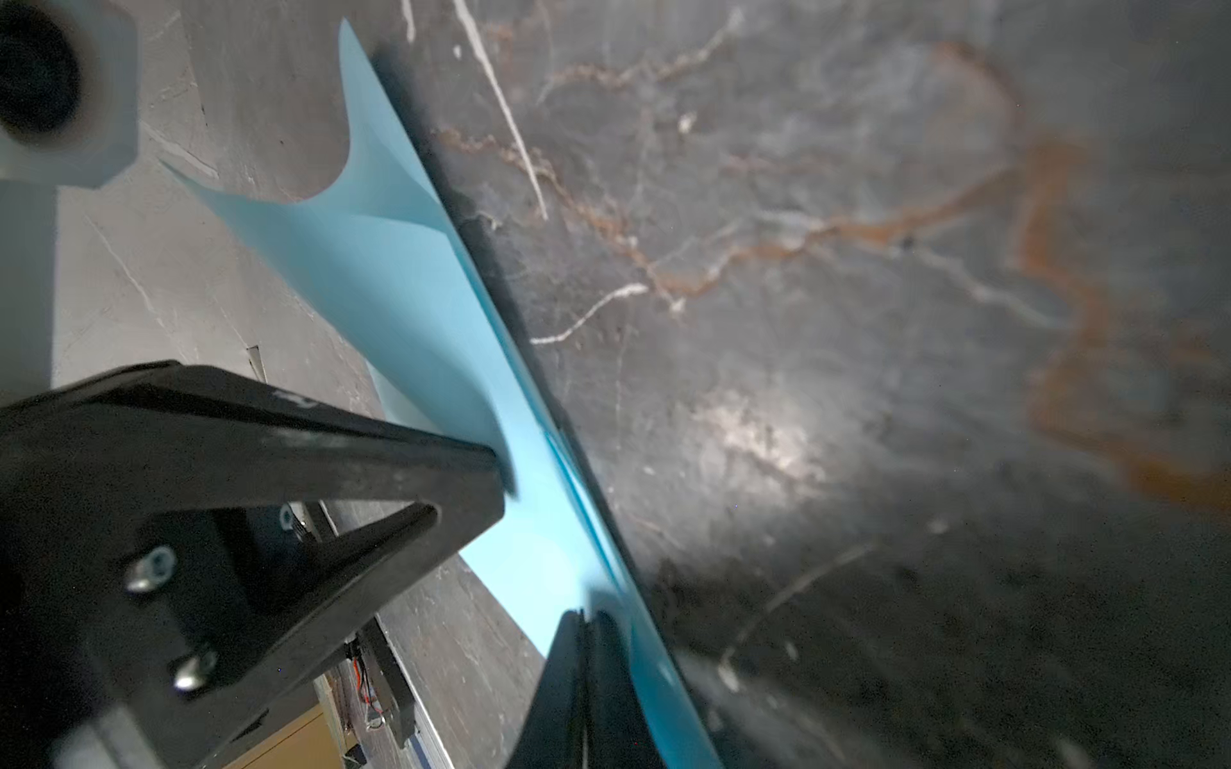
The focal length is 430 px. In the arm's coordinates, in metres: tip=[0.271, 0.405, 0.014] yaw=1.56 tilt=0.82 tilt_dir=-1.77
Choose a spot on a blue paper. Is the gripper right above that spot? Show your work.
Blue paper: at (545, 570)
Going straight down, the gripper lands at: (597, 620)
Gap right in the picture ~ -0.015 m
Gap up in the picture ~ 0.006 m
Picture right, in the arm's axes = (cos(yaw), sin(yaw)) = (cos(1.56), sin(1.56)) = (0.011, 1.000)
Picture up, in the arm's axes = (-sin(yaw), cos(yaw)) = (-1.000, 0.011)
Move = gap right * picture right + gap up * picture up = -0.015 * (0.011, 1.000) + 0.006 * (-1.000, 0.011) = (-0.006, -0.015) m
New position = tip + move = (0.271, 0.405) + (-0.006, -0.015) = (0.265, 0.390) m
Distance to move = sqrt((-0.006)**2 + (-0.015)**2) = 0.016 m
Lined up (within 0.02 m)? 0.016 < 0.02, so yes
